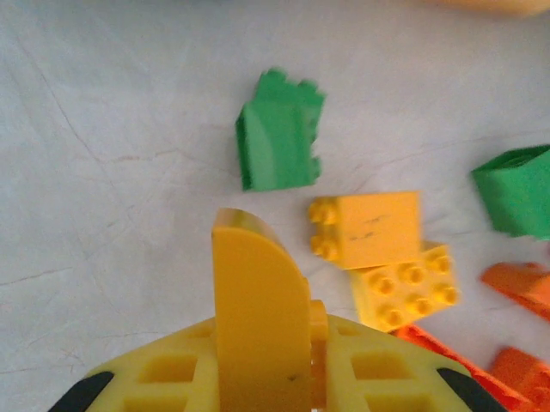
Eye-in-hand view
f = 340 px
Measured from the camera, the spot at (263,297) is 66 mm away.
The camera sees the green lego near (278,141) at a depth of 124 mm.
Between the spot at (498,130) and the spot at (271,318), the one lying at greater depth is the spot at (498,130).
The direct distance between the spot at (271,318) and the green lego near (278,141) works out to 73 mm.
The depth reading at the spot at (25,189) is 145 mm.
